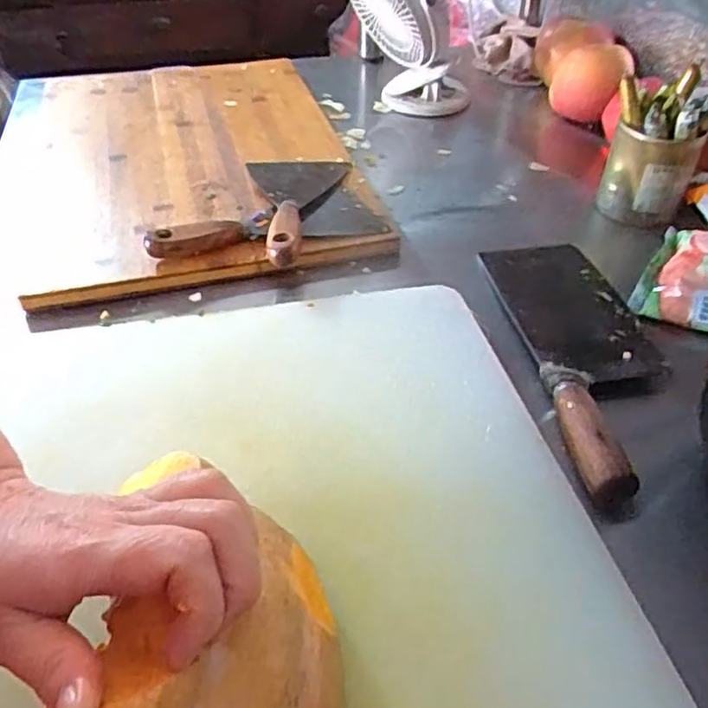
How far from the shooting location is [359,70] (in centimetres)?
98.8

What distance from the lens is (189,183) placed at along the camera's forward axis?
2.234ft

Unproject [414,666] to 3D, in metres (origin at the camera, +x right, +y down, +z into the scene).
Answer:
(0.029, 0.153, 0.322)

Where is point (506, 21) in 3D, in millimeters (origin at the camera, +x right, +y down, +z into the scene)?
(226, -493, 978)

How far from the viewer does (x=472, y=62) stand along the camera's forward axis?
934 mm

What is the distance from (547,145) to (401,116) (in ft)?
0.62

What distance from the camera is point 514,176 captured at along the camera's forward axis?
739 mm

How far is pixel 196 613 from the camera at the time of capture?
0.22 m

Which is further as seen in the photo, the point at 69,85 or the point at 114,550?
the point at 69,85

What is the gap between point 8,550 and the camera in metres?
0.23

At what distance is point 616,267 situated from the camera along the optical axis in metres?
0.69

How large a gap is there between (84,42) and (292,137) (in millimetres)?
928

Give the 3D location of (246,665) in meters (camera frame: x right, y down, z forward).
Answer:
(-0.041, 0.117, 0.248)

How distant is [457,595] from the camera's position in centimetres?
34.8

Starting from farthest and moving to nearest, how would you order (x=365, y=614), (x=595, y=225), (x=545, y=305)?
(x=595, y=225), (x=545, y=305), (x=365, y=614)

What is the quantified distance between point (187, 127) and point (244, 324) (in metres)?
0.38

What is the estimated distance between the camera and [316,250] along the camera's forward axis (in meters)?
0.60

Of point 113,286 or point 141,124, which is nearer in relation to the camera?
point 113,286

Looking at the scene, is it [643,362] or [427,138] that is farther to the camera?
[427,138]

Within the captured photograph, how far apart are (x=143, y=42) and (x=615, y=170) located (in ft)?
3.98

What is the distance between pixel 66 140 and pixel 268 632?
2.207ft

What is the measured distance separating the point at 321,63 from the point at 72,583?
95.3cm

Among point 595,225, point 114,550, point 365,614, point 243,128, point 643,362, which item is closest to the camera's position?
point 114,550
